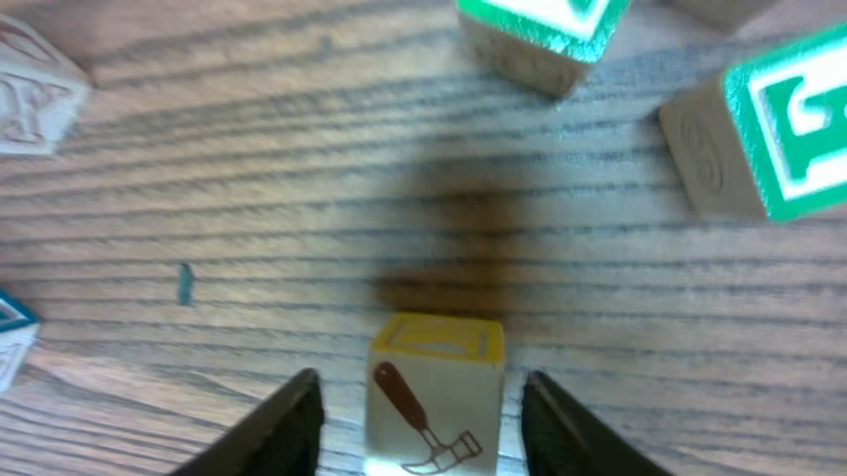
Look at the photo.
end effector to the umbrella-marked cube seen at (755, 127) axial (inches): 0.2
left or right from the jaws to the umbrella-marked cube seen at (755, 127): right
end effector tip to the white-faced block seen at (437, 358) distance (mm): 14
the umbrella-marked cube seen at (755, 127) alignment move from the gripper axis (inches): right: 2.4, then up: 2.3
